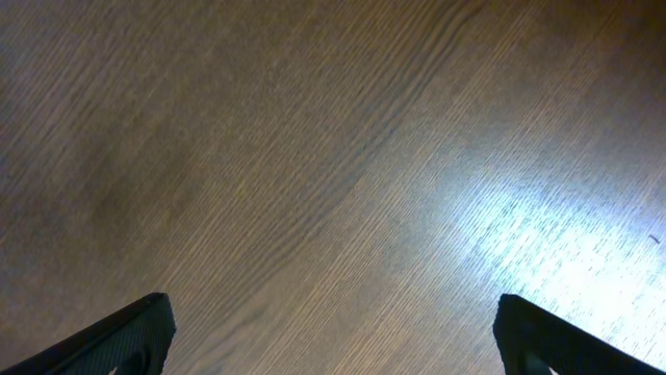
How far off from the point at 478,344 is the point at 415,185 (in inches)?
5.19

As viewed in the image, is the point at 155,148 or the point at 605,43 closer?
the point at 155,148

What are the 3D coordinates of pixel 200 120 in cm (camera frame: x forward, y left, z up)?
(23.1, 8.9, 4.5)

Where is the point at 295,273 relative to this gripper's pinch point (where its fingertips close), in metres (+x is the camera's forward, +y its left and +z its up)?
(0.147, 0.025, -0.027)

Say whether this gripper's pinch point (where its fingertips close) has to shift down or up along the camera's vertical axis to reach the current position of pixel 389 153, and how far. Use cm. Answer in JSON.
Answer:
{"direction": "up", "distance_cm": 5.8}

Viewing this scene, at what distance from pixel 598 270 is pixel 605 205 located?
5.1 cm

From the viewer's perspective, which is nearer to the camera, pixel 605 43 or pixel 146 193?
pixel 146 193

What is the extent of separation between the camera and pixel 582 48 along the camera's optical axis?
252 mm

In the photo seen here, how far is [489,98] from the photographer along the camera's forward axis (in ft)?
0.813

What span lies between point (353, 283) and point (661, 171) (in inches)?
10.13

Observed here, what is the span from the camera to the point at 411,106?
0.798 ft

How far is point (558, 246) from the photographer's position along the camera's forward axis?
25.8cm

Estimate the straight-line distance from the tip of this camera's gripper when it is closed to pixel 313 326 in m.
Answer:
0.164

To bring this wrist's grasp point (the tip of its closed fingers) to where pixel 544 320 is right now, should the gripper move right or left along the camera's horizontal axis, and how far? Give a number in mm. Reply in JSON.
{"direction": "right", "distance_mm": 48}

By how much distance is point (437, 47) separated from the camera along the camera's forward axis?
243mm

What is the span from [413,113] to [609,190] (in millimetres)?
167

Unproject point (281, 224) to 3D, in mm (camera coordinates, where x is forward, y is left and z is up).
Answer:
(239, 34, -27)

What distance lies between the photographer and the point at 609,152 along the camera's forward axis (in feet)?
0.847

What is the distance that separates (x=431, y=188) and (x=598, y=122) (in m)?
0.142

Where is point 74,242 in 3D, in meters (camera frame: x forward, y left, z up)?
(0.228, 0.174, -0.038)

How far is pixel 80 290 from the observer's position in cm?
23.0

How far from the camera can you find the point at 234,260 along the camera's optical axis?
238mm

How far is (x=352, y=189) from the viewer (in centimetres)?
24.2

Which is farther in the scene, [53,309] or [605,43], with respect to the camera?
[605,43]

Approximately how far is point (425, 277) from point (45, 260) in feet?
0.870
